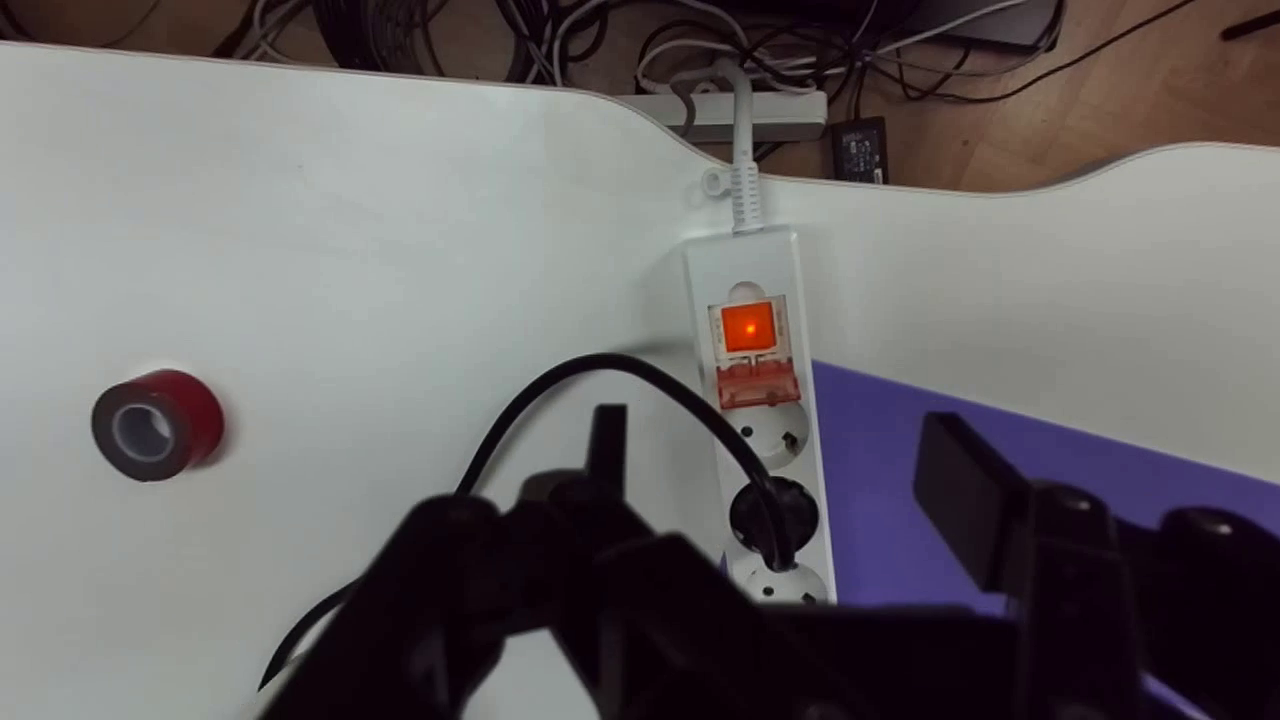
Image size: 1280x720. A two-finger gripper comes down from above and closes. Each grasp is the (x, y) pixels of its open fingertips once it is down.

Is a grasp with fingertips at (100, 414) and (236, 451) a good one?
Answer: Yes

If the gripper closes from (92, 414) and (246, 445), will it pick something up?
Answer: Yes

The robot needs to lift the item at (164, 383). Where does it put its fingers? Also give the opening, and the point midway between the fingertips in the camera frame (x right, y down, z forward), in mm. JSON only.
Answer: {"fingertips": [[128, 357], [208, 479]], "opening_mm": 73, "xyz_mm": [-244, 29, 378]}

